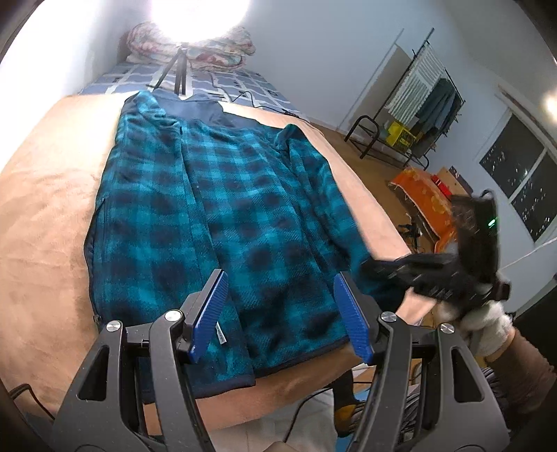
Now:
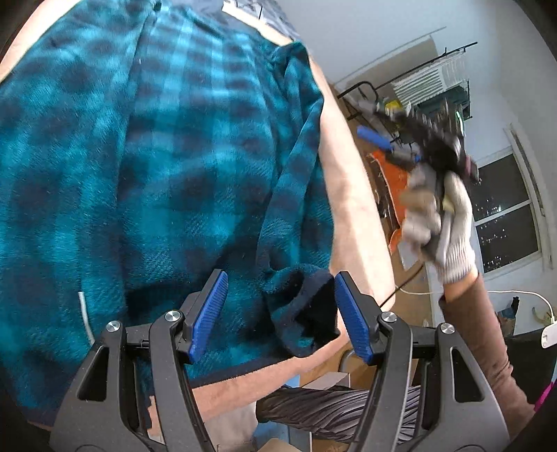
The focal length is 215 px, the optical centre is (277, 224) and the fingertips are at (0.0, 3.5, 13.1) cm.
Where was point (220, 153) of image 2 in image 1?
[267, 233]
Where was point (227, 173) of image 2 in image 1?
[275, 244]
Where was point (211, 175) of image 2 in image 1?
[266, 248]
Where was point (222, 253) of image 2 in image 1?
[283, 289]
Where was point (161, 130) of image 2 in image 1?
[227, 228]
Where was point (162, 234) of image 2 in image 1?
[248, 285]
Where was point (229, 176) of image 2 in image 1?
[276, 246]
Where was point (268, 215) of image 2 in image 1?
[307, 262]
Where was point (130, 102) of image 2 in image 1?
[204, 215]
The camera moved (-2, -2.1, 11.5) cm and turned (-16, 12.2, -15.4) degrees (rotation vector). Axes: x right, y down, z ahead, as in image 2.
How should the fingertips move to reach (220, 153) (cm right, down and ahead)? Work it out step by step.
Match in image 1: (267, 233)
Lens distortion: small
With the camera's turn undone = (267, 233) rotated by (16, -12.2, 15.4) degrees = (225, 162)
Parallax in y = 162 - 153 = 9 px, too small to triangulate
Estimated depth ~ 16.7 cm
Right of the camera ~ -4.7 cm
Down from the camera ~ -5.9 cm
From the fingertips = (right, down, depth) - fingertips = (-4.7, -5.9, 16.7) - (0.0, 3.5, 13.1) = (-4.7, -9.4, 3.6) cm
If I closed now, would that point be between the fingertips? no
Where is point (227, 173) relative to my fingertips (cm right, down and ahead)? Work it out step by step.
Match in image 1: (275, 244)
Lens distortion: small
With the camera's turn undone = (275, 244) rotated by (16, -12.2, 15.4) degrees = (231, 176)
Parallax in x = 231 - 227 = 4 px, too small to triangulate
Estimated depth ~ 16.4 cm
Right of the camera ~ -3.9 cm
Down from the camera ~ -4.1 cm
From the fingertips = (right, down, depth) - fingertips = (-3.9, -4.1, 16.4) - (0.0, 3.5, 13.1) = (-3.9, -7.6, 3.3) cm
If I closed now, would that point be between the fingertips? no
